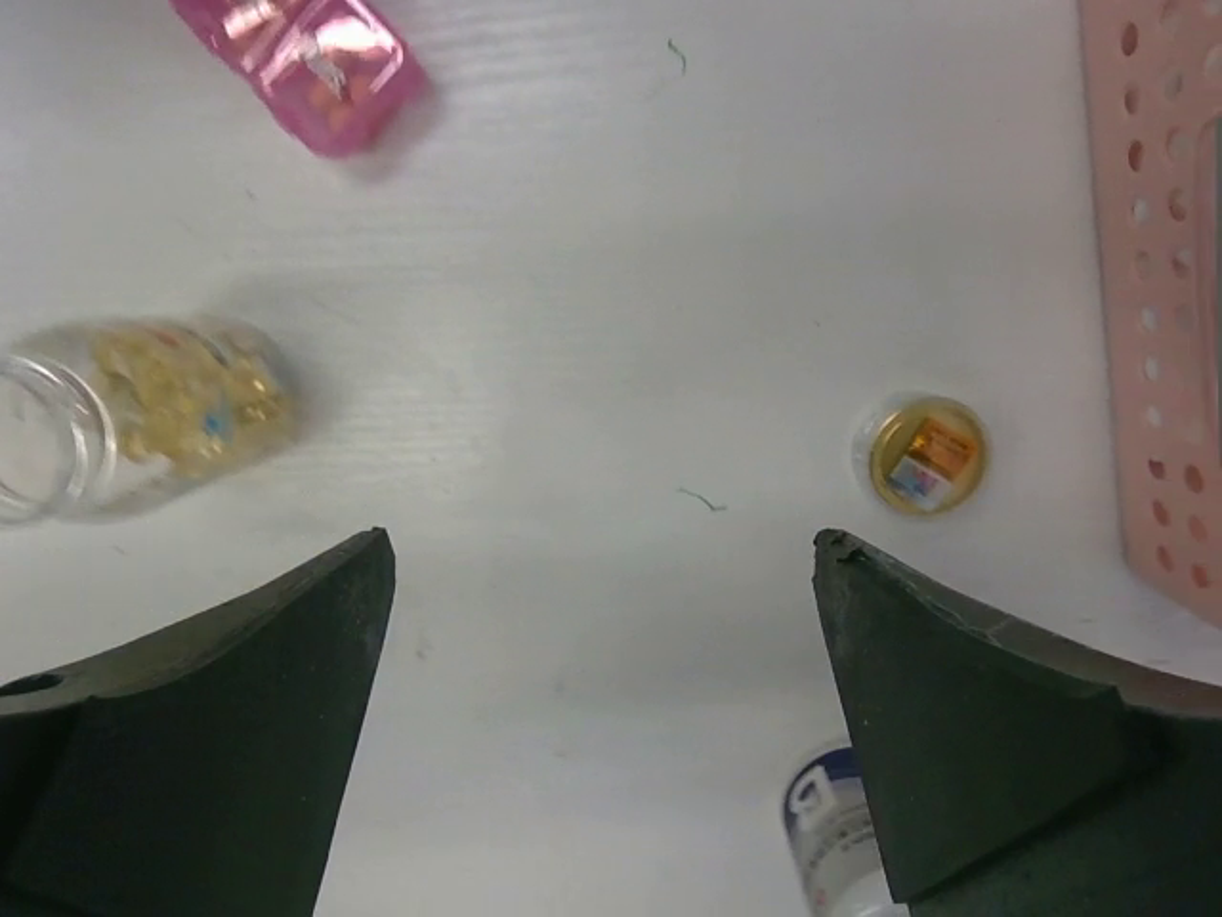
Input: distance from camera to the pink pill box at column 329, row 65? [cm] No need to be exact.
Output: 20 cm
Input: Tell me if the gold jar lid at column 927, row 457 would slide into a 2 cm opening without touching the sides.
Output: nope
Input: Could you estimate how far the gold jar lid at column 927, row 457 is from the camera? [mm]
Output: 228 mm
